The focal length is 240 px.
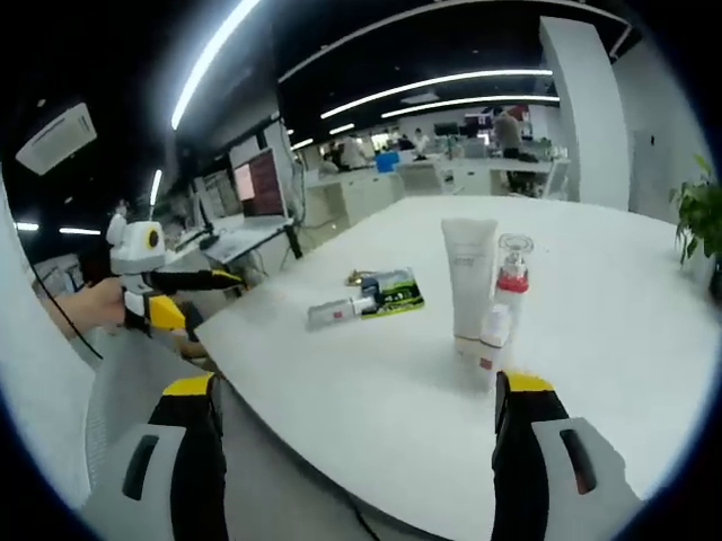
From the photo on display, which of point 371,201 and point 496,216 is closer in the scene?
point 496,216

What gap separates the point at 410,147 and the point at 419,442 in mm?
5951

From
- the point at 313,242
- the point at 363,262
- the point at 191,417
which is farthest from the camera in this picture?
the point at 313,242

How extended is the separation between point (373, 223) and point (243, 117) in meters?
0.628

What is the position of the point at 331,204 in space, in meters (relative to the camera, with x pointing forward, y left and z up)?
(3.751, 0.424, 1.080)

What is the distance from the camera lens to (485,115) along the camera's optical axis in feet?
11.734

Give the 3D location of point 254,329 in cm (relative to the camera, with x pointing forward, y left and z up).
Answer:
(47.4, 22.3, -12.7)

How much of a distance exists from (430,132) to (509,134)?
219.9 centimetres

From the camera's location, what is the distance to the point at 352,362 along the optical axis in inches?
13.36

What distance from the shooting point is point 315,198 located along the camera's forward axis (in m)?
3.641

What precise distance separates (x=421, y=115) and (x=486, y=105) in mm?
1636

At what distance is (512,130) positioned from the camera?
115.21 inches

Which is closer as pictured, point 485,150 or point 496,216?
point 496,216

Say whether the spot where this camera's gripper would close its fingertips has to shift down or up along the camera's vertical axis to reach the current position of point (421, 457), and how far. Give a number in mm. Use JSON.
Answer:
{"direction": "down", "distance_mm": 139}

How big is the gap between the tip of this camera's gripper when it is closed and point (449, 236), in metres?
0.170

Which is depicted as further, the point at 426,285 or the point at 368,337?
the point at 426,285

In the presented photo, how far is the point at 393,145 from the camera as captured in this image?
5.185 metres

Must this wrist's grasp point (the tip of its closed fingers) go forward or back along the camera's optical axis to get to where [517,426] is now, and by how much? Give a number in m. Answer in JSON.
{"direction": "back", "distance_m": 0.072}

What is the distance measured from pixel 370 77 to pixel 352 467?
4.946 m

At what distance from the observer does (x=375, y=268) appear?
1.947ft

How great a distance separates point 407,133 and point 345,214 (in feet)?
10.774

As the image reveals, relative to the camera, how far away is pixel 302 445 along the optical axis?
8.88 inches

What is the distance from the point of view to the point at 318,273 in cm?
65.3

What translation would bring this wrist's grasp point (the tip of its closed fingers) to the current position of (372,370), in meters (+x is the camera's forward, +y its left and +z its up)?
(0.190, -0.011, -0.085)

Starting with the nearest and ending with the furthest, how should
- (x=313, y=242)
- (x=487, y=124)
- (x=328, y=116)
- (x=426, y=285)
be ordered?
1. (x=426, y=285)
2. (x=313, y=242)
3. (x=487, y=124)
4. (x=328, y=116)

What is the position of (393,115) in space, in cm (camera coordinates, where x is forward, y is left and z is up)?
(492.4, -87.7, 382.5)

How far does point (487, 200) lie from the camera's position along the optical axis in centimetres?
93.0
